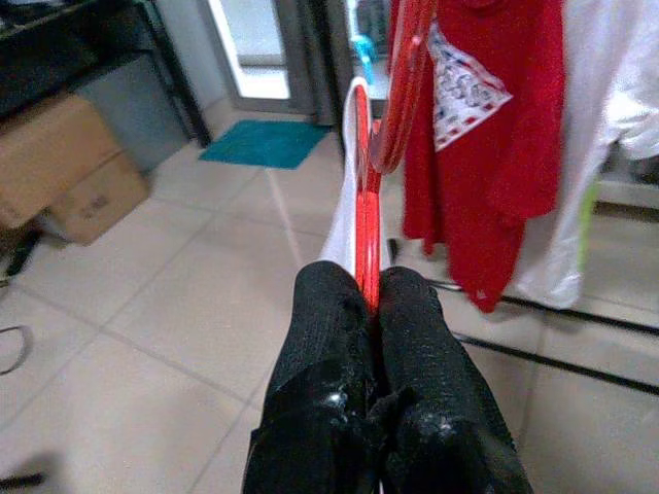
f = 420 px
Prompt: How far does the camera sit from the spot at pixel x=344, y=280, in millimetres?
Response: The depth is 86 millimetres.

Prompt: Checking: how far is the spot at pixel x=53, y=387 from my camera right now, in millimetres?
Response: Close to 1072 millimetres.

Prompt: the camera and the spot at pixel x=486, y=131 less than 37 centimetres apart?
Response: No.

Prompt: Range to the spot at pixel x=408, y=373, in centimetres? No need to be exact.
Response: Depth: 6 centimetres.

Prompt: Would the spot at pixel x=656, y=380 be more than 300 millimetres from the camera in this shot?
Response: Yes.

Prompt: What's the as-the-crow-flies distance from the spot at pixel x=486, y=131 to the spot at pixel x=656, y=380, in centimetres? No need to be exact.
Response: About 63 centimetres apart.

